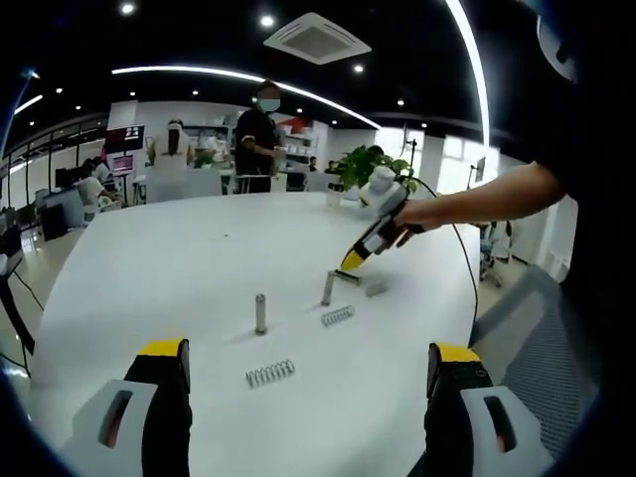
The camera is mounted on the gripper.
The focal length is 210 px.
**Is the spot at (354, 135) further away from the camera than the spot at (182, 372)? Yes or no?**
yes

**The spot at (460, 251) is how far from the camera in m? Just the number.**
0.688

**What's the camera depth reading for the spot at (263, 197) in m? Just the number.**
1.137

**Report the depth value at the spot at (324, 253). (Unit: m) Just the number.**
0.512

**between the spot at (238, 341) and the spot at (181, 382) which is further from camera**
spot at (238, 341)

**Find the real distance, not the image one, between the spot at (182, 372) and the spot at (263, 197). (Unit: m) Just the number.**
1.142

